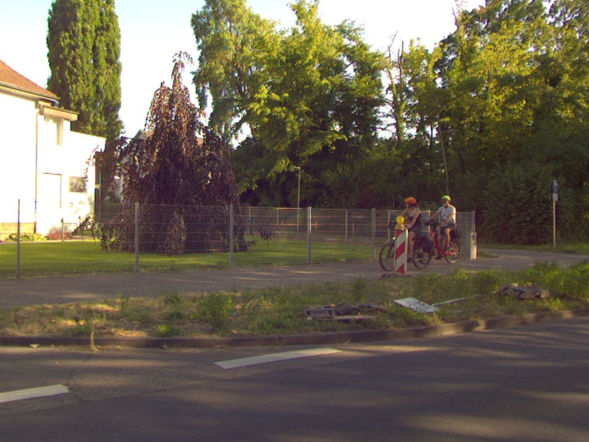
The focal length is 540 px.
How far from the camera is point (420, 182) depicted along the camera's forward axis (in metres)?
37.2

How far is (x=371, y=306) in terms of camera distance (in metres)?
7.70

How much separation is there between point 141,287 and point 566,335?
6.20 m

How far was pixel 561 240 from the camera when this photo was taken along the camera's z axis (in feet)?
84.7

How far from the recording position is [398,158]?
3857cm

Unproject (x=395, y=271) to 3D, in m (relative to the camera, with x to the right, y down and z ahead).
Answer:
(2.03, 1.00, 11.58)

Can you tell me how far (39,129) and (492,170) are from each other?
25.6 meters

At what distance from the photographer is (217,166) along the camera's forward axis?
19.6m

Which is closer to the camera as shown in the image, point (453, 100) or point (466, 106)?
point (453, 100)

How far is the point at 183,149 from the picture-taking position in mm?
18060

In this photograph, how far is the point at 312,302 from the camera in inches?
290

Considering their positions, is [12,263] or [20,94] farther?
[20,94]

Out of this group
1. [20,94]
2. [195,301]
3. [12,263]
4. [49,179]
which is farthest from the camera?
[49,179]

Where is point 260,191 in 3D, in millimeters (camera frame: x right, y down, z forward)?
(-2652, -2124, 40611)

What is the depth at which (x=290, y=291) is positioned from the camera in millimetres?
8814

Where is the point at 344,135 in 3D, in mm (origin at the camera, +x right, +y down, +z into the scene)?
(3522, -6013, 40249)

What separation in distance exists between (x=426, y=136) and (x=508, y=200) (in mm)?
13068

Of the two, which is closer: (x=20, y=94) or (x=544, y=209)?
(x=20, y=94)

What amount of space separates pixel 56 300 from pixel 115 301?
92 cm

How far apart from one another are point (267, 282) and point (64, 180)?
21.9 metres

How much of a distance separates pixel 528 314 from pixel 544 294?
3.08ft

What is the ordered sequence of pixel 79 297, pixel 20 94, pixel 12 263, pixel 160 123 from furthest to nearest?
pixel 20 94 > pixel 160 123 > pixel 12 263 > pixel 79 297

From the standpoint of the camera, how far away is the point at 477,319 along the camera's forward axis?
8.07m
